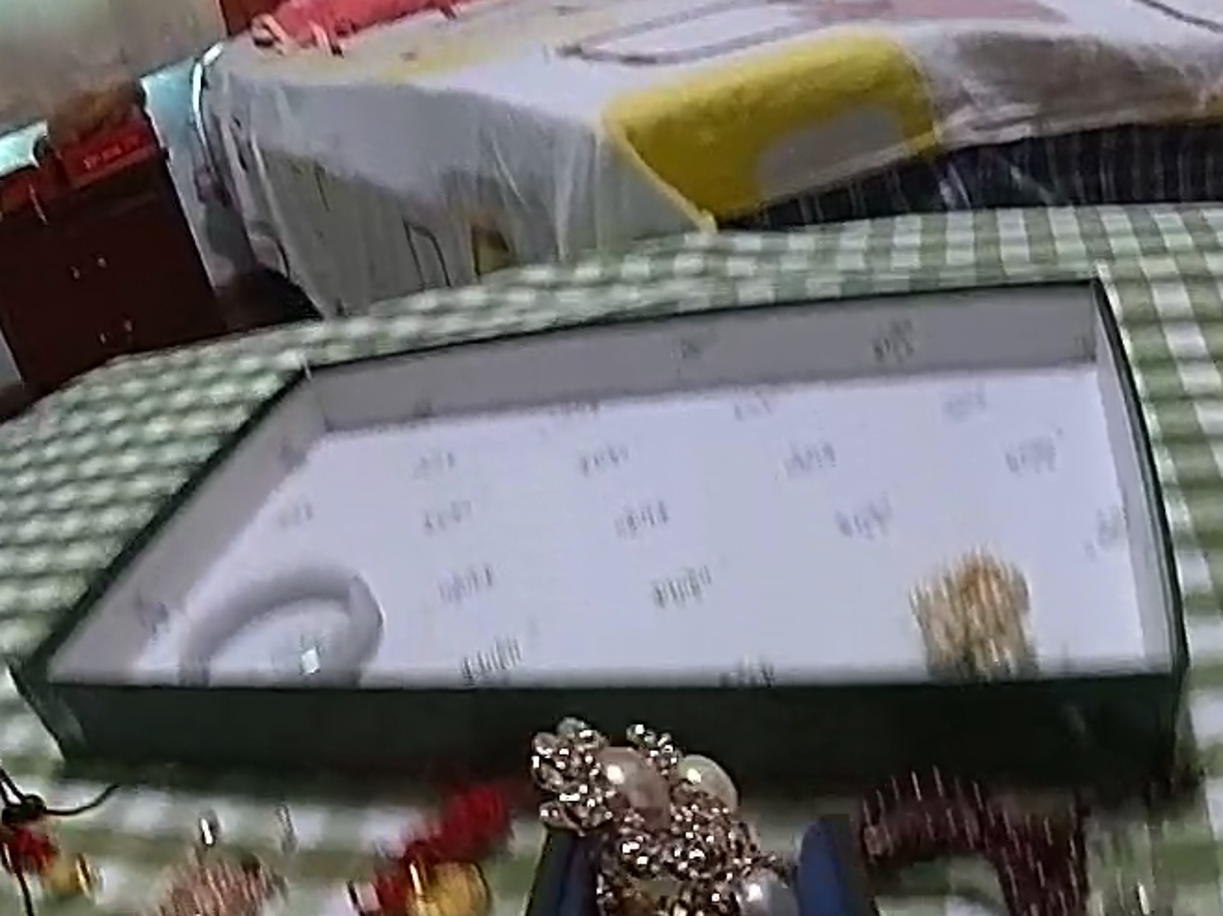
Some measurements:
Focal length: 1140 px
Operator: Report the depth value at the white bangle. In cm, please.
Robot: 33.5 cm
